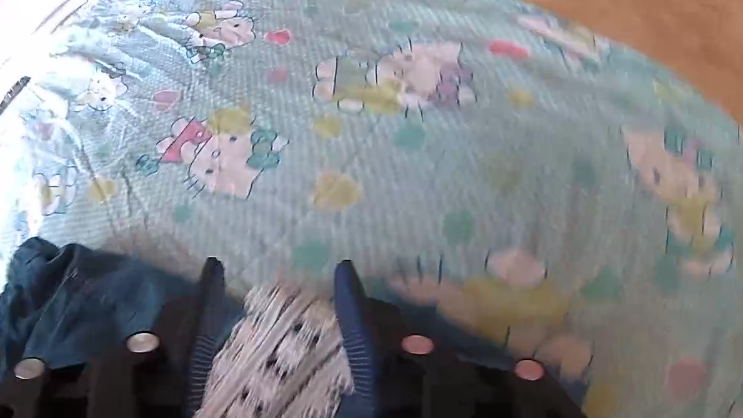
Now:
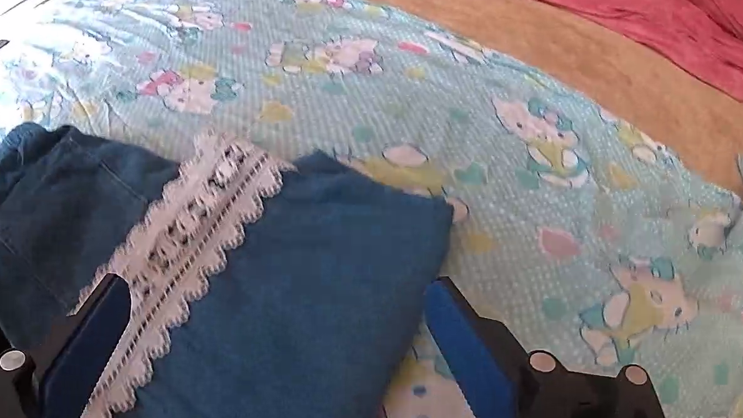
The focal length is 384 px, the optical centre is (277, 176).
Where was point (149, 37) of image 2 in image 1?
[166, 67]
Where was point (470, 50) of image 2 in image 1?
[581, 43]
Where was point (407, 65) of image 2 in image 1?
[508, 84]
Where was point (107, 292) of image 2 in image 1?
on the gripper
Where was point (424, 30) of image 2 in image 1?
[517, 14]
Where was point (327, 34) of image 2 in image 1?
[392, 37]
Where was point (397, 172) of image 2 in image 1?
[507, 301]
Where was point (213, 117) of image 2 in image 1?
[252, 201]
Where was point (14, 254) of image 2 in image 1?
out of view
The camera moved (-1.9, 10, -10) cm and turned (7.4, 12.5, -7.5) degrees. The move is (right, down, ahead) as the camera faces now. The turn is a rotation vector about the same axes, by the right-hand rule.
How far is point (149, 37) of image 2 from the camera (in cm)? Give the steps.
Same point in image 1: (166, 67)
Lens distortion: too large to triangulate
Estimated depth ≈ 48.7 cm
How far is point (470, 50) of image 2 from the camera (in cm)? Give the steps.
Same point in image 1: (581, 43)
Lens distortion: too large to triangulate
Estimated depth ≈ 38.7 cm
